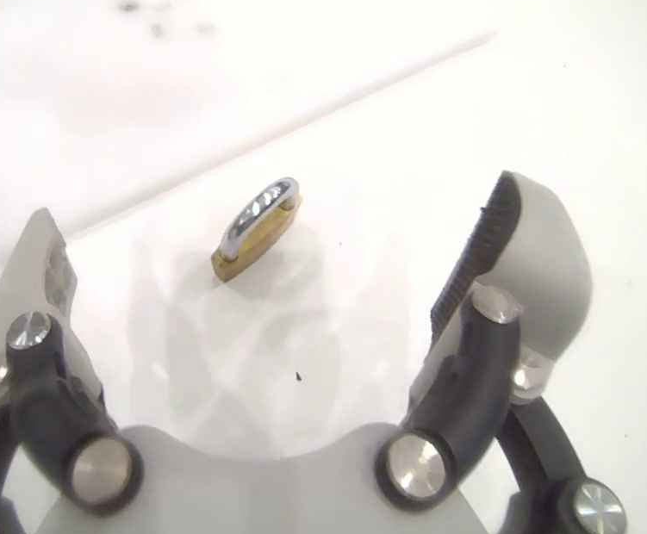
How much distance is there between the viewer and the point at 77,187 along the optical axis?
0.601 feet

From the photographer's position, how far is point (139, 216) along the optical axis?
18.7 cm

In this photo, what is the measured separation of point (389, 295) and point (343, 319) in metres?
0.03

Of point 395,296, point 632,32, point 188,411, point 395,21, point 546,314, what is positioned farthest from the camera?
point 632,32

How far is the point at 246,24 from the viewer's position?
0.22 meters

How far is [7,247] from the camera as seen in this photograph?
6.84 inches

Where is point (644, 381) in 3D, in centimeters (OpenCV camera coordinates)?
(15.5, 5.5, 22.1)

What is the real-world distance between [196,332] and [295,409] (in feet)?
0.17

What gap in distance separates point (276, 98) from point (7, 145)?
0.14m

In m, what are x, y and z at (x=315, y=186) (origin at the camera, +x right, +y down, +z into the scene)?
(-0.004, -0.040, 0.207)

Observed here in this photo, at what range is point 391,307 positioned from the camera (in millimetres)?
204

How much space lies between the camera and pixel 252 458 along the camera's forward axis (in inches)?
7.18

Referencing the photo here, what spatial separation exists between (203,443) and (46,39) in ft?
0.72

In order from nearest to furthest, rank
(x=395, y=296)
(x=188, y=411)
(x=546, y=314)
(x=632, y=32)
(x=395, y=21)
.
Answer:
(x=546, y=314) → (x=188, y=411) → (x=395, y=296) → (x=395, y=21) → (x=632, y=32)

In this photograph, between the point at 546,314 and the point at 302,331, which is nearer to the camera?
the point at 546,314

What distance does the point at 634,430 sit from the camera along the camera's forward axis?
0.22m

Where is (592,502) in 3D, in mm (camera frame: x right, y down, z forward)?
(43, 38, 76)

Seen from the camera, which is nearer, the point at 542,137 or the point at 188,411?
the point at 188,411

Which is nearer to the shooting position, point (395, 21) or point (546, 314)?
point (546, 314)

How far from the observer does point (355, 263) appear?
20.5cm

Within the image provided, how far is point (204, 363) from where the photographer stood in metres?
0.18

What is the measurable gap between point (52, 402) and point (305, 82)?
0.20 meters

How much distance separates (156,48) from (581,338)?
0.868 ft
